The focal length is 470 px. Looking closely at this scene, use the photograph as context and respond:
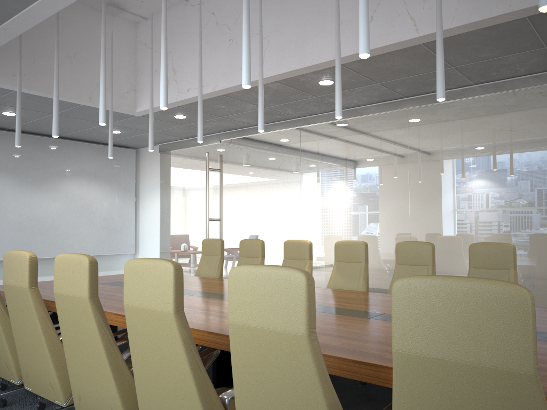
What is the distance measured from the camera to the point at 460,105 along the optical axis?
6649mm

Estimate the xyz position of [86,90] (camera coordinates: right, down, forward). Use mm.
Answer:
(-2848, -1743, 7205)

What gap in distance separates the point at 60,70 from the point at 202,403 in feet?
19.9

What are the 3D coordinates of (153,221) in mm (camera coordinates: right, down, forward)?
(-2813, 381, 11064)

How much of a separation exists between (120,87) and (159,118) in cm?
90

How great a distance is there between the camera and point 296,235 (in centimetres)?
838

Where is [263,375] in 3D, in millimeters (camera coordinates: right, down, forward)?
(-45, 733, 2034)

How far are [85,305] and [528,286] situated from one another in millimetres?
5420

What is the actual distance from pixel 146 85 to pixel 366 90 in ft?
11.6

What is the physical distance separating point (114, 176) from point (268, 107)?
4.91 m

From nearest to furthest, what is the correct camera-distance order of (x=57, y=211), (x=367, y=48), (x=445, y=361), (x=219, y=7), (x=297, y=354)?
(x=445, y=361), (x=297, y=354), (x=367, y=48), (x=219, y=7), (x=57, y=211)

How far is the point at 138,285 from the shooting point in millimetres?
2526

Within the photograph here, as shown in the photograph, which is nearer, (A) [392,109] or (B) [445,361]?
(B) [445,361]

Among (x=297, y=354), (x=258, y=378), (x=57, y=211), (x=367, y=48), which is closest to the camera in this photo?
(x=297, y=354)

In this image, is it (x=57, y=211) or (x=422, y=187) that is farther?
(x=57, y=211)

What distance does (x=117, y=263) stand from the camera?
11116 millimetres

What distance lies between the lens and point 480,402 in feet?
4.76

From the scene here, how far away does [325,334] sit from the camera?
2.95m

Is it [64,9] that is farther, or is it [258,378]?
[64,9]

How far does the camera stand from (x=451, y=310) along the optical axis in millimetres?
1486

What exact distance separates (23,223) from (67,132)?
6.52ft

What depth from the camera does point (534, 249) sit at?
19.7 feet

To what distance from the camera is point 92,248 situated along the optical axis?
10414mm
